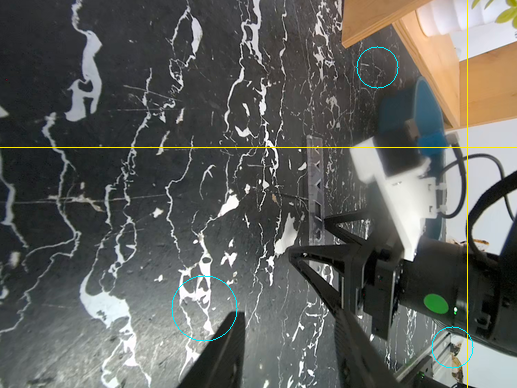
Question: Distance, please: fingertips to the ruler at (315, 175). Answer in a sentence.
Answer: That's about 196 millimetres.

